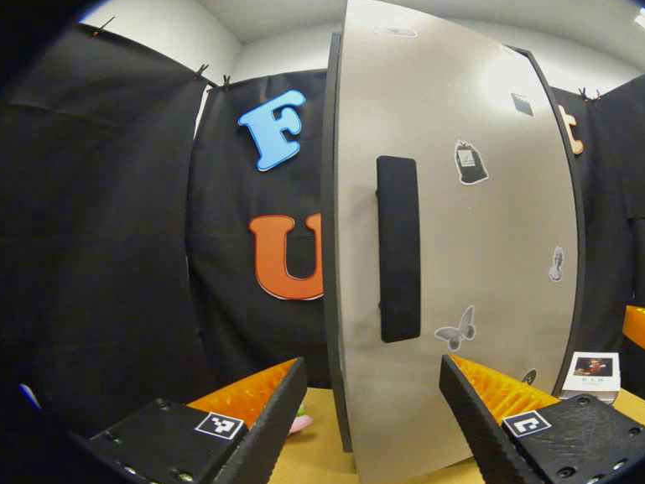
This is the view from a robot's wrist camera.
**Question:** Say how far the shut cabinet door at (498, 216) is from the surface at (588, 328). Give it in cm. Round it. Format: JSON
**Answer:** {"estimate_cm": 89}

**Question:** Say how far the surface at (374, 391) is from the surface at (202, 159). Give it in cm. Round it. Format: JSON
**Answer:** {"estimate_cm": 103}

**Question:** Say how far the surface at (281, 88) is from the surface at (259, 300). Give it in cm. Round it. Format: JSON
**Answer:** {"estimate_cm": 96}

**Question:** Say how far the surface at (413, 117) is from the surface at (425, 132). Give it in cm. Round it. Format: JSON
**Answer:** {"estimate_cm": 3}

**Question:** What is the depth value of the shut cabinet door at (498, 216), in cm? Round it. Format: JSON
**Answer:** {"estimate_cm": 30}

